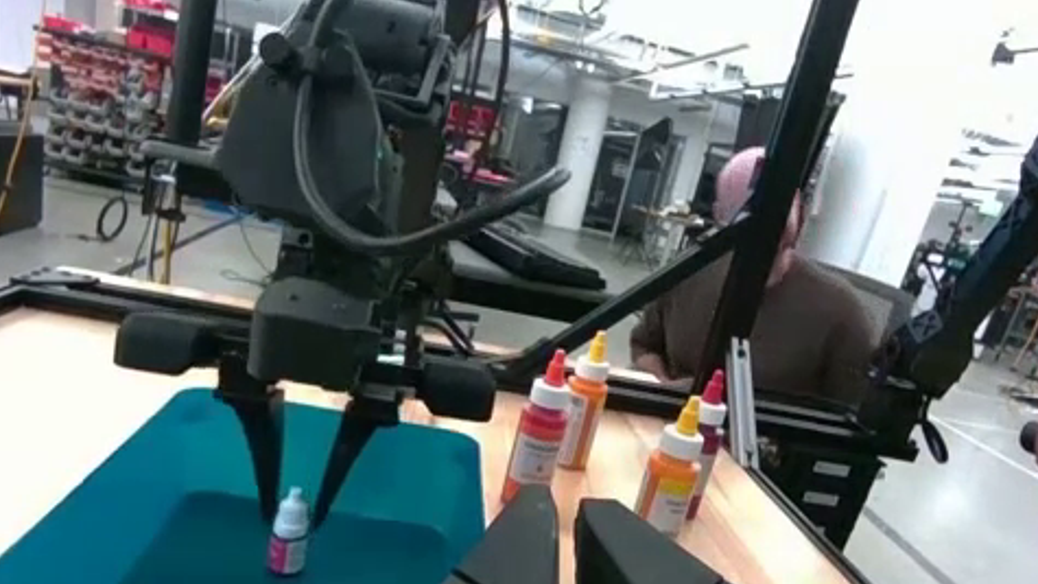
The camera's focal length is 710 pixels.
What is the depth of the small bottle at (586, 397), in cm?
64.7
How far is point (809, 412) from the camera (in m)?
0.993
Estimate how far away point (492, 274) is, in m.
1.266
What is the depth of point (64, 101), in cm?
415.0
